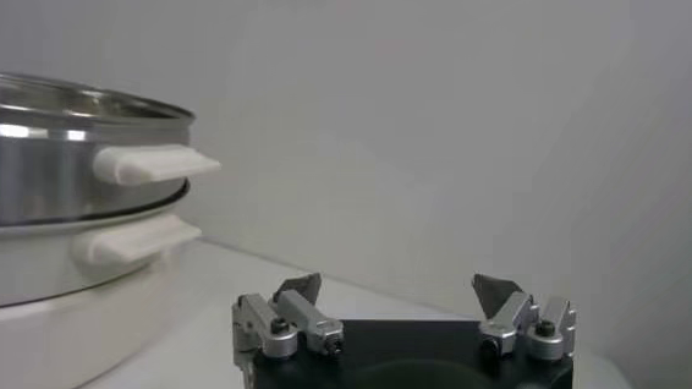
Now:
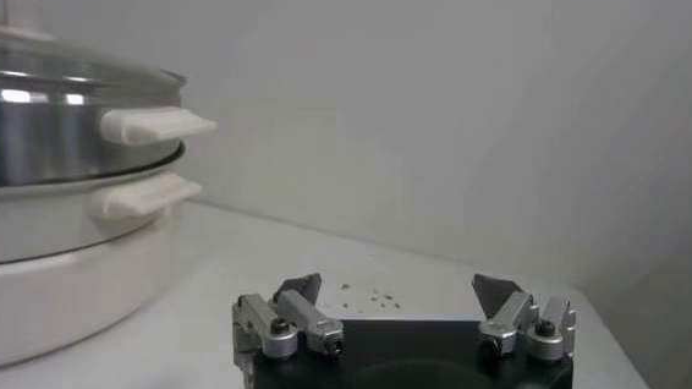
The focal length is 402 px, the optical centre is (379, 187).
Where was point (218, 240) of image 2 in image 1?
[218, 286]
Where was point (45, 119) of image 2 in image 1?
[40, 155]
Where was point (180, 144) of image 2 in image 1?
[184, 185]
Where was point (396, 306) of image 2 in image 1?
hidden
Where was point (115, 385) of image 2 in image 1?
out of view
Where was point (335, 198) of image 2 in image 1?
[343, 246]
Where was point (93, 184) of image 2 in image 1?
[82, 226]
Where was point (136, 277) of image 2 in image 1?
[122, 326]
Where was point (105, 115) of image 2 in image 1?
[100, 153]
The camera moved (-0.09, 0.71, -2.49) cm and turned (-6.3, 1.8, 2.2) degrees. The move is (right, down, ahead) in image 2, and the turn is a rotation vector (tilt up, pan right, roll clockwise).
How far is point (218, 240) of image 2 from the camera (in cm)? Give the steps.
Same point in image 1: (218, 286)
Lens distortion: small
With the camera's turn undone = (218, 286) rotated by (6.3, -1.8, -2.2) degrees = (210, 247)
Shift in x = 210 − 218 = -8 px, too small to triangulate
Depth by eye ≈ 56.1 cm
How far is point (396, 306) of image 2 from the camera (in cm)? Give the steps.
Same point in image 1: hidden, so can't triangulate
Depth by eye ≈ 48.3 cm
